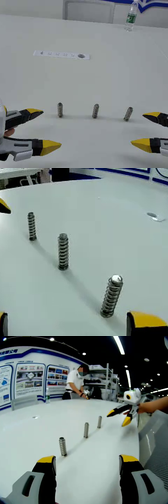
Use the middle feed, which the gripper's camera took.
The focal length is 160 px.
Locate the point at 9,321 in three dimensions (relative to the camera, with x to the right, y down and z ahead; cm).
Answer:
(-8.4, 8.3, 16.0)

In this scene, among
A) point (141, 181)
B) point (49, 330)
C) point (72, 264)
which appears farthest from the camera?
point (141, 181)

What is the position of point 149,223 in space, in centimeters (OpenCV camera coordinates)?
(19.5, -8.1, 44.2)

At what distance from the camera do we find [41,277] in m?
0.231

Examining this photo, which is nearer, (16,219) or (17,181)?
(16,219)

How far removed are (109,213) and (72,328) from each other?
1.274 ft

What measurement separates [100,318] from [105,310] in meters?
0.011

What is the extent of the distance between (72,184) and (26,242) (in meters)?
0.701

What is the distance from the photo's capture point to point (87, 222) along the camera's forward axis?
0.412 m

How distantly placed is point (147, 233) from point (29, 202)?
16.57 inches

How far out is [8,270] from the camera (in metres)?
0.234

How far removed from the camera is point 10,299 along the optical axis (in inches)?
7.39

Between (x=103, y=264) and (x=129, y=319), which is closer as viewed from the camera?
(x=129, y=319)

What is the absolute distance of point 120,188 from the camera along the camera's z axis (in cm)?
89.2

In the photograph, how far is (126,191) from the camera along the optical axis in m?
0.817

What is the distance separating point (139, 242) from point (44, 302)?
23.9 cm

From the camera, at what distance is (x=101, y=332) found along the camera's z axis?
163 millimetres

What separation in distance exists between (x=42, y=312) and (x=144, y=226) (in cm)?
35.3

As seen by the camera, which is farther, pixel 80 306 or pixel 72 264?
pixel 72 264

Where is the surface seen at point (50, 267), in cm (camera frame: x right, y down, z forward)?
(-5.3, 2.5, 25.3)

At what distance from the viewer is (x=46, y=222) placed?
1.308 ft

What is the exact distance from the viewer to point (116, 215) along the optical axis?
471 mm

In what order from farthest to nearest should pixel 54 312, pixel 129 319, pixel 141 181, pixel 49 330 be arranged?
pixel 141 181 → pixel 54 312 → pixel 49 330 → pixel 129 319
